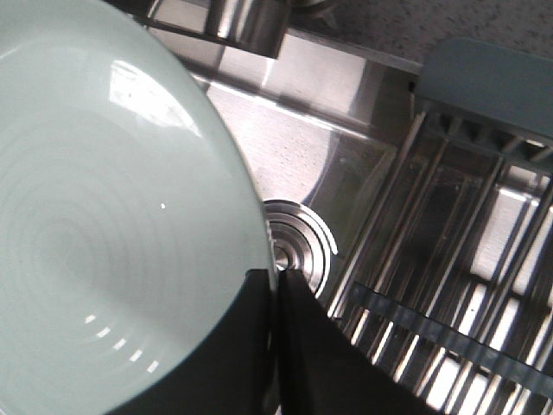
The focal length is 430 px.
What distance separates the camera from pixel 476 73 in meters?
0.233

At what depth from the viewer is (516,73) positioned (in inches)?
8.97

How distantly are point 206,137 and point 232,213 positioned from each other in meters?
0.027

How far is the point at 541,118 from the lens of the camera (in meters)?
0.218

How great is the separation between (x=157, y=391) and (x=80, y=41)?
0.132m

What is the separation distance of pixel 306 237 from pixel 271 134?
119 mm

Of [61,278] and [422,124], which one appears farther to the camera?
[422,124]

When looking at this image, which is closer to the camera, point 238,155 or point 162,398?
point 162,398

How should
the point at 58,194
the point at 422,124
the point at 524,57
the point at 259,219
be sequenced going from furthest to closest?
the point at 422,124 → the point at 524,57 → the point at 58,194 → the point at 259,219

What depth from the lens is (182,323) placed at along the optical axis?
0.155m

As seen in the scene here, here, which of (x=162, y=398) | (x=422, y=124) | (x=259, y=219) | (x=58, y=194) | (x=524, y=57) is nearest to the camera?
(x=162, y=398)

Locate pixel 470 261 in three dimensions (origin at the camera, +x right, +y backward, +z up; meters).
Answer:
(0.168, -0.371, -0.060)

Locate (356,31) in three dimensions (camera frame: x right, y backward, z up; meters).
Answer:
(0.049, -0.263, 0.098)

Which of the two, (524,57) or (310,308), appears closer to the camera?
(310,308)

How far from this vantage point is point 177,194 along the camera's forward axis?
0.497 feet

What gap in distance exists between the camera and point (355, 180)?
0.436 m

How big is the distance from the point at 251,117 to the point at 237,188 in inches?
13.80

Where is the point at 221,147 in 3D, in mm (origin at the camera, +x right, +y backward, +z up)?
(-17, -136, 14)

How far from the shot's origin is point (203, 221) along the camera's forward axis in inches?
5.88

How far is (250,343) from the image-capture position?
7.9cm

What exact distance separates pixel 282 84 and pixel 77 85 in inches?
12.02

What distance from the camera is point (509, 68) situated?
0.229 m

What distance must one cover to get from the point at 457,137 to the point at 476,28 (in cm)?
8.0
